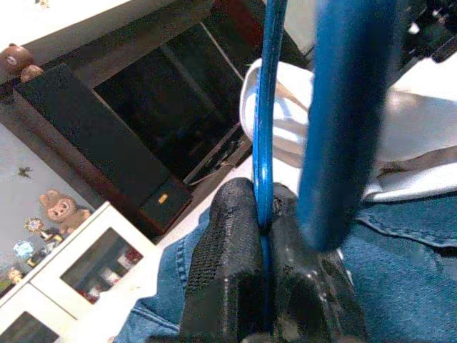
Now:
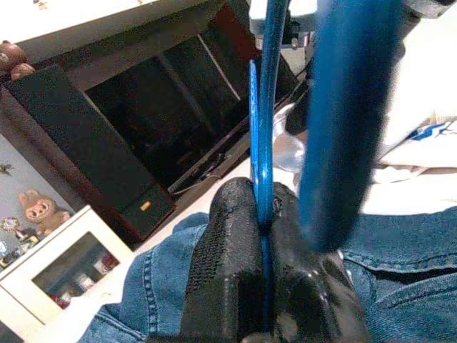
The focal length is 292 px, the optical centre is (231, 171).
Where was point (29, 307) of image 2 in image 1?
[60, 303]
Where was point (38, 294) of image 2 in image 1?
[68, 290]
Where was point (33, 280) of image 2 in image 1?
[61, 277]
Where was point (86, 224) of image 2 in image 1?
[106, 220]
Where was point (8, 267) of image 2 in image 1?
[37, 266]
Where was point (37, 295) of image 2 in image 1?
[66, 291]
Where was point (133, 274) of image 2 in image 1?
[166, 265]
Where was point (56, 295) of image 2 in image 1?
[84, 290]
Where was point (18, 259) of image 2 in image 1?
[45, 258]
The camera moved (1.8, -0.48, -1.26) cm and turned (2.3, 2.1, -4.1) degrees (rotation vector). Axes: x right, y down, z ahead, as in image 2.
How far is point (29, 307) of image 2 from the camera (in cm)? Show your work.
Same point in image 1: (60, 303)
Lens distortion: small
Without the rotation = (60, 303) rotated by (-2.3, -2.1, 4.1) degrees = (32, 307)
Shift in x = 32 - 29 = 3 px, too small to triangulate
Depth ≈ 101.3 cm
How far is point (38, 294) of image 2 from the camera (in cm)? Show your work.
Same point in image 1: (68, 290)
Lens distortion: small
Without the rotation = (68, 290) rotated by (-2.3, -2.1, 4.1) degrees = (42, 294)
Shift in x = 42 - 38 = 4 px, too small to triangulate
Depth ≈ 103.5 cm
